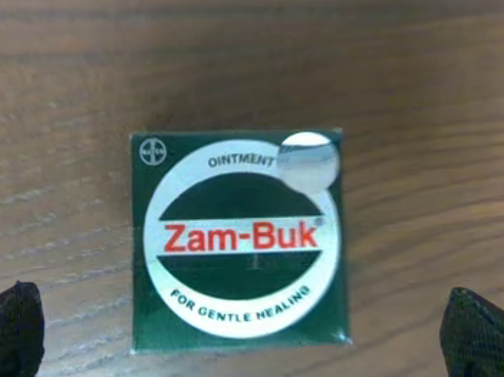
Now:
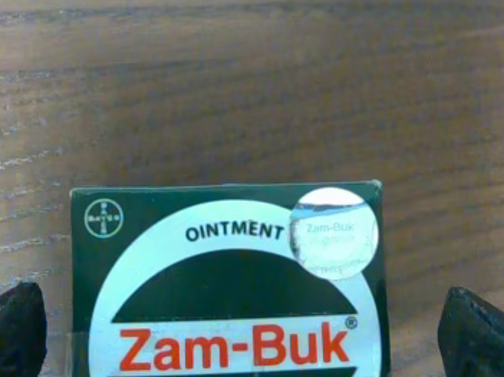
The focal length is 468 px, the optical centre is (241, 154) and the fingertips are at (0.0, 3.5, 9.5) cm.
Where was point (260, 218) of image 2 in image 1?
[258, 152]
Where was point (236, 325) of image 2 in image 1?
[242, 222]
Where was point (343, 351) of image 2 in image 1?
[313, 240]
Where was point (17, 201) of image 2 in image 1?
[83, 149]
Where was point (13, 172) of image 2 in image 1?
[79, 128]
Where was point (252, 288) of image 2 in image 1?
[252, 198]
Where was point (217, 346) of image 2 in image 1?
[229, 235]
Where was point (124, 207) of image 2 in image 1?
[166, 144]
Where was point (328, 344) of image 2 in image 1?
[303, 235]
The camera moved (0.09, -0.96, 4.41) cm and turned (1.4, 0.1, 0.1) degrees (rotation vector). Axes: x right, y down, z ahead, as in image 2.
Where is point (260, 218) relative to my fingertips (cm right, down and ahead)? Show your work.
Same point in image 1: (258, 152)
Lens distortion: small
Corrected for the turn = (258, 152) rotated by (-1.4, -0.1, -0.1) degrees = (257, 163)
Shift in y = 163 - 218 = -55 px
Pixels from centre = 163 - 154 = 9 px
Depth = (focal length · move down - pixels from centre · move ahead) / shift = (468 · (-0.96) - 9 · 4.41) / (-55) = (-449.28 - 39.69) / (-55) = -488.97 / (-55) = 8.9 cm
Right of the camera = (x - centre x) · depth / focal length = (260 - 241) · 8.9 / 468 = 0.4 cm
Down from the camera = (y - centre y) · depth / focal length = (218 - 154) · 8.9 / 468 = 1.2 cm
From the fingertips = (right, down, depth) - fingertips = (0.4, 1.2, 8.9) - (0.0, 3.5, 9.5) = (0.4, -2.3, -0.6) cm
Between the fingers? no
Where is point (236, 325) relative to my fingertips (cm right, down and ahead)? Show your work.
Same point in image 1: (242, 222)
Lens distortion: small
Corrected for the turn = (242, 222) rotated by (-1.4, -0.1, -0.1) degrees = (241, 234)
Shift in y = 234 - 325 = -91 px
Pixels from centre = 234 - 154 = 80 px
Depth = (focal length · move down - pixels from centre · move ahead) / shift = (468 · (-0.96) - 80 · 4.41) / (-91) = (-449.28 - 352.8) / (-91) = -802.08 / (-91) = 8.8 cm
Right of the camera = (x - centre x) · depth / focal length = (236 - 241) · 8.8 / 468 = -0.1 cm
Down from the camera = (y - centre y) · depth / focal length = (325 - 154) · 8.8 / 468 = 3.2 cm
From the fingertips = (right, down, depth) - fingertips = (-0.1, 3.2, 8.8) - (0.0, 3.5, 9.5) = (-0.1, -0.3, -0.7) cm
Between the fingers? yes
